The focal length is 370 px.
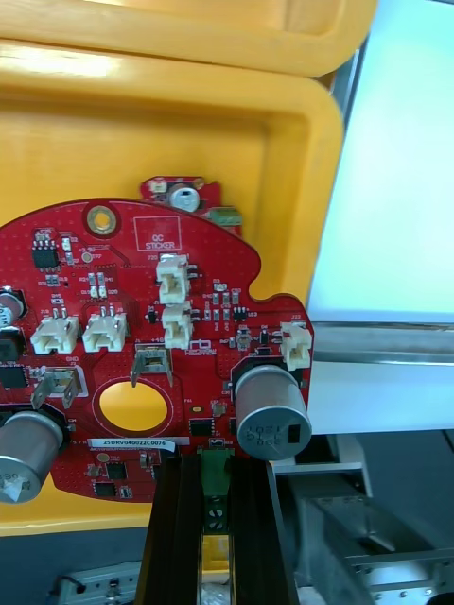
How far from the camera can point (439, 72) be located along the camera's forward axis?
0.743 ft

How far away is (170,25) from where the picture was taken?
14.7 cm

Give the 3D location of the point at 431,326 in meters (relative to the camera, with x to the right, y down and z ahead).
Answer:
(0.180, 0.028, 0.311)

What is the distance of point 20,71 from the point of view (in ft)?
0.485

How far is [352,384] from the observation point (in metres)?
0.334

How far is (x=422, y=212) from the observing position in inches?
10.48

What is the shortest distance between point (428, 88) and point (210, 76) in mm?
158

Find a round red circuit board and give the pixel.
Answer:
[162, 330]

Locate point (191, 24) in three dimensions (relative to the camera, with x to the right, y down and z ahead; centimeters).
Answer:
(-1.1, -10.8, 14.8)

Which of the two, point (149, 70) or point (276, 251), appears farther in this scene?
point (276, 251)

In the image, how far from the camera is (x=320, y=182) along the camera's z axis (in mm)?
183

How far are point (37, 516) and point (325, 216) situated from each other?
0.986ft

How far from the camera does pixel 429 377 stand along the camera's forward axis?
1.126ft

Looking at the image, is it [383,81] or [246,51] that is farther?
[383,81]

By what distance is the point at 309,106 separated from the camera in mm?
166

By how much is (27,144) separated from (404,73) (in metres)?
0.229

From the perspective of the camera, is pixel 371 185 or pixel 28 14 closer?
pixel 28 14

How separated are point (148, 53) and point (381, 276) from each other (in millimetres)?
222
